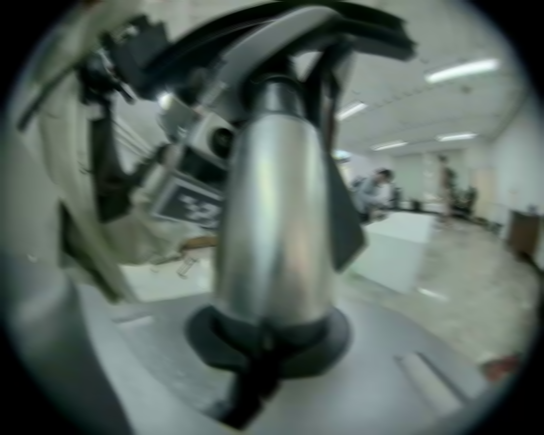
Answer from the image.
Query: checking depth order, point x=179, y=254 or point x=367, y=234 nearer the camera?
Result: Point x=367, y=234
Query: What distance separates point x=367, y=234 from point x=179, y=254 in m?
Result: 3.54 m
